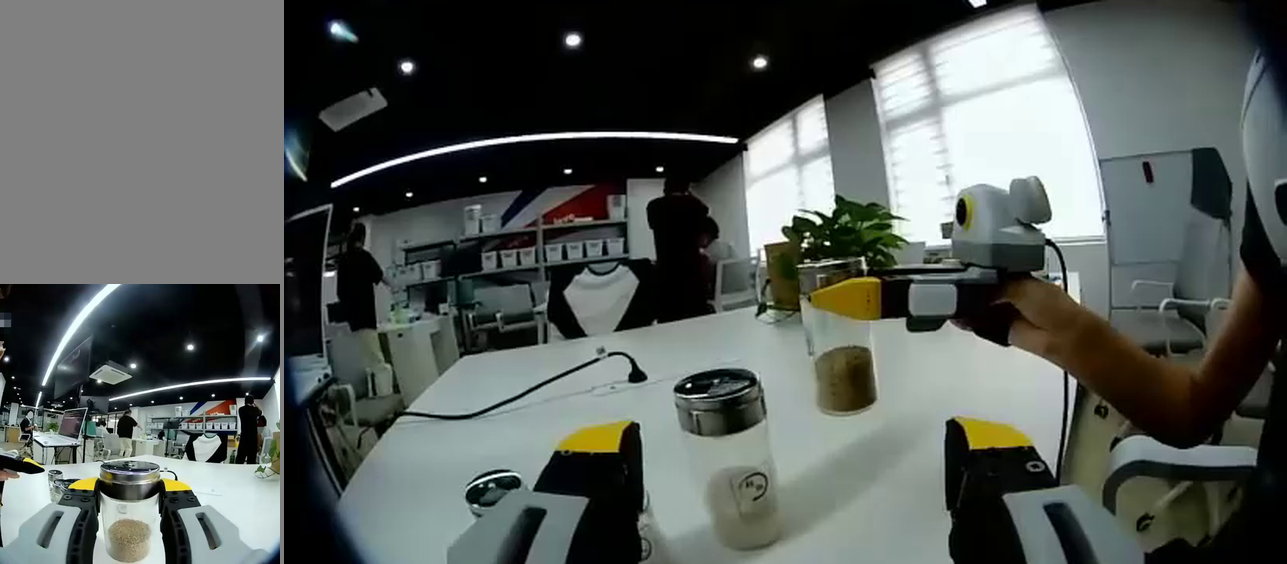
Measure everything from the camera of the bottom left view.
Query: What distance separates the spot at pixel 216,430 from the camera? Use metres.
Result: 4.051 m
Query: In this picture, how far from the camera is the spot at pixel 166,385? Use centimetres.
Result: 438.1 cm
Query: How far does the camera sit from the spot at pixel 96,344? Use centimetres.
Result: 232.4 cm
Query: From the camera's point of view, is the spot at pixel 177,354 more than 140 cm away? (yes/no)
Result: yes
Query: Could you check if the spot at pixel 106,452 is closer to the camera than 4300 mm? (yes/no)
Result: yes
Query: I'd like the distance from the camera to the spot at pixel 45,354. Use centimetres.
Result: 218.2 cm
